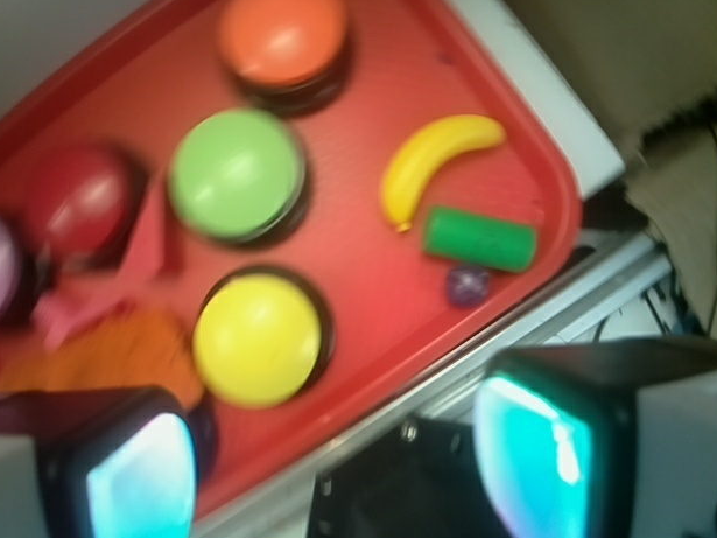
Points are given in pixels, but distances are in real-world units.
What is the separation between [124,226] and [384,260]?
16.1 cm

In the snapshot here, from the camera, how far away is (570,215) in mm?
239

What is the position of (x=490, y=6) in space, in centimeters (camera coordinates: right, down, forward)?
(9.3, -18.3, 26.1)

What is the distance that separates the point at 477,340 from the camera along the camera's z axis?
0.780 ft

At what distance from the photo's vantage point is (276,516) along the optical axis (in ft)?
0.76

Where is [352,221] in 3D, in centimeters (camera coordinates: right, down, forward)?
(-0.4, -3.1, 24.7)

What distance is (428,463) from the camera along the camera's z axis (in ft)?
0.72

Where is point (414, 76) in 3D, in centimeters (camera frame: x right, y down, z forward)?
(3.7, -12.8, 25.4)

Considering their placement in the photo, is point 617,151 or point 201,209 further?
point 617,151

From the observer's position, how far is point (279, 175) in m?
0.22

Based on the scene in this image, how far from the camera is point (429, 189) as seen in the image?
0.819 ft

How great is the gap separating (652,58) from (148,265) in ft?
1.05

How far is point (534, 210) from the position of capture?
25.1 centimetres

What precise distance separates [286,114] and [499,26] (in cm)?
16.0

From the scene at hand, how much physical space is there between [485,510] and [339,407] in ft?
0.34

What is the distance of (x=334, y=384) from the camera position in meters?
0.24

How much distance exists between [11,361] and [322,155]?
25.3cm

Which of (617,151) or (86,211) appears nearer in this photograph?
(86,211)

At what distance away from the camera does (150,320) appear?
0.728 ft

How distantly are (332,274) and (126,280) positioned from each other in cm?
13.5
